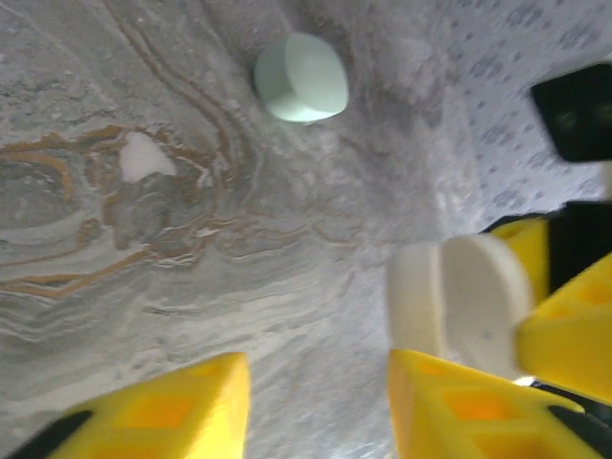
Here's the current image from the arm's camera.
(1) Looking at this photo, is the point at (461,60) or the point at (211,141) farther from where the picture was taken?
Solution: the point at (461,60)
(2) Looking at this photo, is the point at (309,405) or the point at (80,185) farther from where the picture was taken?
Solution: the point at (309,405)
(3) Next, the distance between the point at (211,141) and the point at (80,185). Round it.
Solution: approximately 6 centimetres
(4) At what distance from the camera does the point at (45,340) appear? Round it.
Solution: approximately 10 centimetres
(5) Estimate how far from the lens the point at (393,273) is. Round it.
Solution: approximately 12 centimetres
(6) Please verify whether the lens is less than 20 centimetres from the point at (106,383). Answer yes or no.
Solution: yes
(7) What is the Euclidean distance between the point at (45,340) and the point at (393,273)? Round it.
Solution: approximately 11 centimetres
(8) Find the distance between the point at (461,60) and the point at (106,383). Round it.
Solution: approximately 68 centimetres
